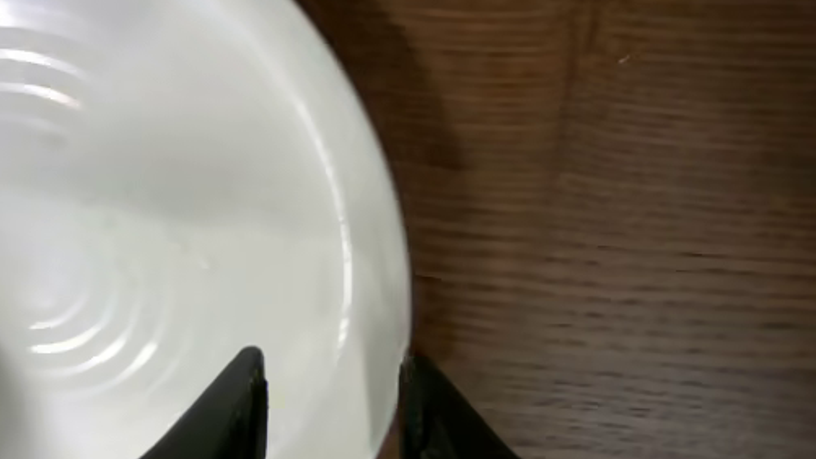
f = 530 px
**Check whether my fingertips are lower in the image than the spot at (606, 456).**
no

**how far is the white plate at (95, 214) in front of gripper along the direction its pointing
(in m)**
~0.035 metres

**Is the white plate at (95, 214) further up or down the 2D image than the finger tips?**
up

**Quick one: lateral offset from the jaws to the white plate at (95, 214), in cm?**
5.5 centimetres to the left

